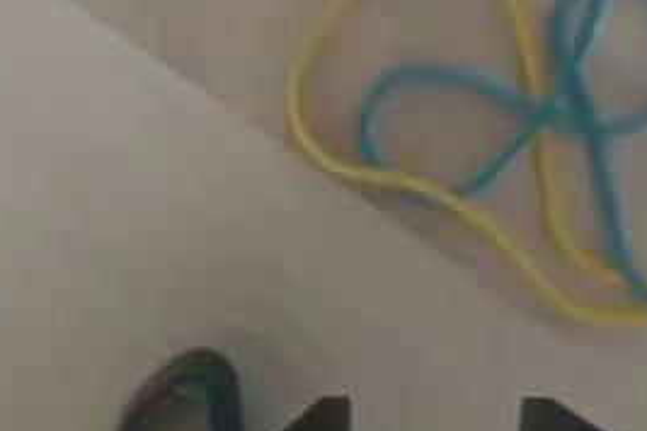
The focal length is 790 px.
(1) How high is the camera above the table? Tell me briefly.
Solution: The camera is 0.147 metres above the table.
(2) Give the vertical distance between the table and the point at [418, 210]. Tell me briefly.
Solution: The point at [418, 210] is 0.000 metres above the table.
